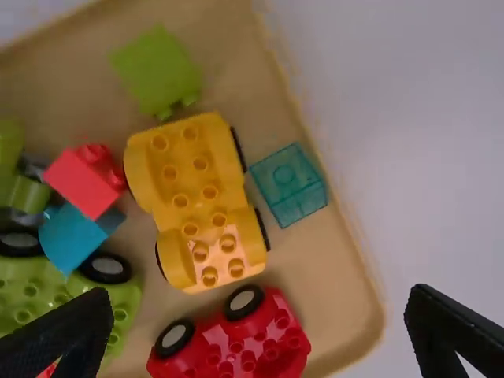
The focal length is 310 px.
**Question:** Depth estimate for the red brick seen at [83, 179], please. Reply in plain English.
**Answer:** I'd say 0.147 m.

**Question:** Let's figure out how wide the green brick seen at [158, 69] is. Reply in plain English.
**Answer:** The green brick seen at [158, 69]: about 0.035 m.

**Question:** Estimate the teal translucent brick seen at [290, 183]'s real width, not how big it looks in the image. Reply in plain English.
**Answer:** Close to 0.037 m.

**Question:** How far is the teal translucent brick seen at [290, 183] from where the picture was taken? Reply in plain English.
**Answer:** Roughly 0.183 m from the viewpoint.

